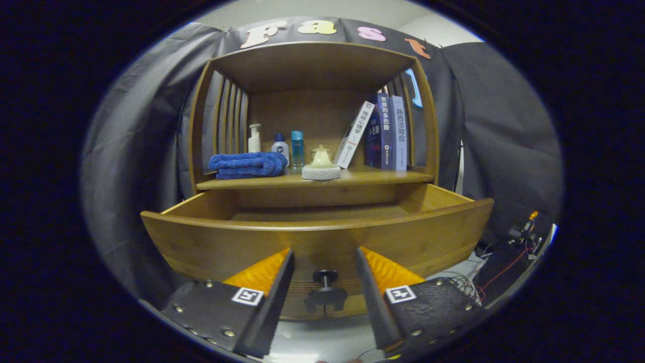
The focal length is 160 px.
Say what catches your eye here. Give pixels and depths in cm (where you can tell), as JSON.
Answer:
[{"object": "drawer", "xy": [322, 237], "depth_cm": 14.4}, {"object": "tabletop", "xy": [286, 180], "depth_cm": 30.2}, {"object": "knob", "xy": [325, 287]}]

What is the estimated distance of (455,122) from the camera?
27.28 inches

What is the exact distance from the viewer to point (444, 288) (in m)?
0.06

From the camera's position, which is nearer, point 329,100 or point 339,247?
point 339,247

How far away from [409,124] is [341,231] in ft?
1.31

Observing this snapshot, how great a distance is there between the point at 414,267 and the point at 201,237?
0.26 metres

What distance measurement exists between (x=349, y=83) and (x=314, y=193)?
0.48 meters

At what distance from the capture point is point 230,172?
32.6 centimetres

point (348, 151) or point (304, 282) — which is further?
point (348, 151)

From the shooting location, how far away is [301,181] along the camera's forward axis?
29.4 centimetres

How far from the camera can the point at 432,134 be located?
297 mm

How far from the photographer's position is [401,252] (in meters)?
0.16

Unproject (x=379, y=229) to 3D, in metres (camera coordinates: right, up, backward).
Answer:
(0.051, -0.045, -0.147)

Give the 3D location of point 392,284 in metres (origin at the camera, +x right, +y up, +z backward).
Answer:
(0.041, -0.068, -0.080)

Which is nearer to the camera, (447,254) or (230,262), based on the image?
(230,262)

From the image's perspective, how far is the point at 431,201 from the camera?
0.30m

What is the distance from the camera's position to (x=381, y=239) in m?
0.15

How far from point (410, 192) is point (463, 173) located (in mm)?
801
